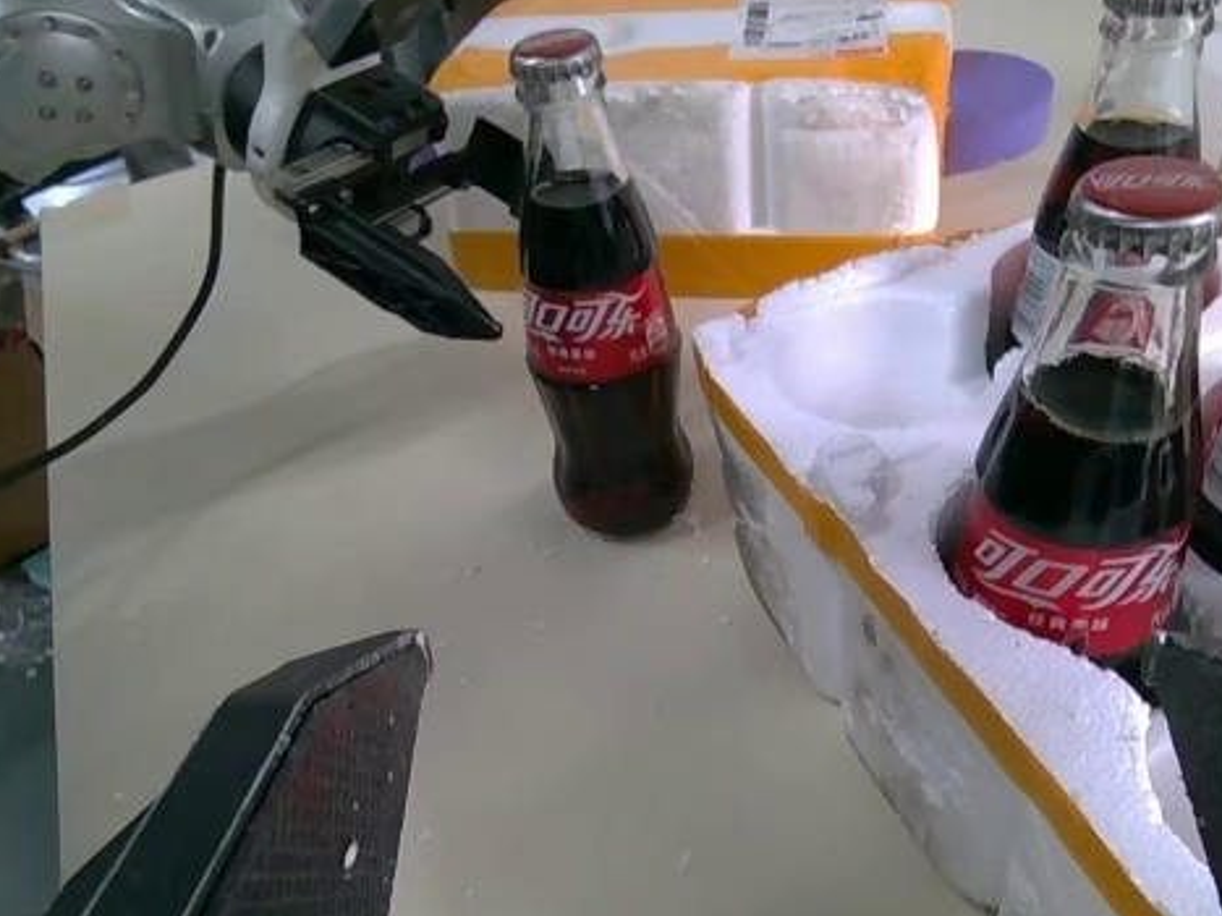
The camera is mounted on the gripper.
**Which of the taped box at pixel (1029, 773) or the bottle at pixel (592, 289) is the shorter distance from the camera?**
taped box

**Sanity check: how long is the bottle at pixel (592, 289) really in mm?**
172

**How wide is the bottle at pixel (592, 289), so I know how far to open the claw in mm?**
44

